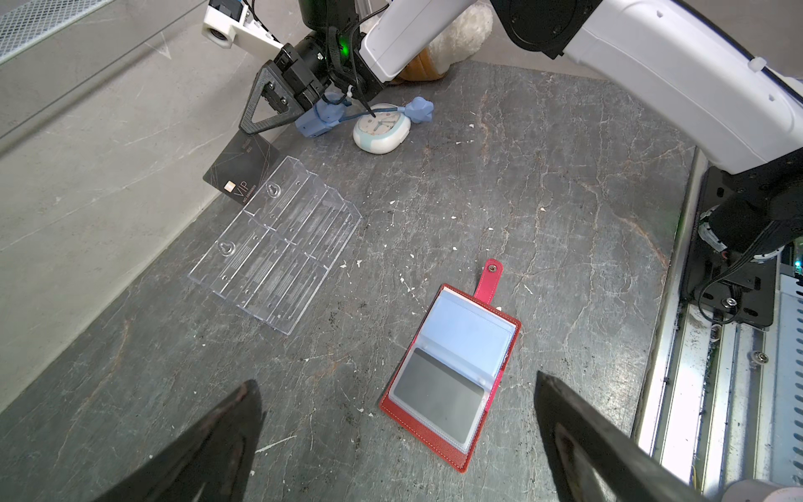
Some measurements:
* **L/R of the red card holder at x=458, y=459 w.r.t. gripper:** right
* **gripper advance to level with the red card holder at x=458, y=459:** 9.4 centimeters
* **in-hand camera vertical offset from the gripper's centerline to the red card holder at x=458, y=459:** 21.9 centimeters down
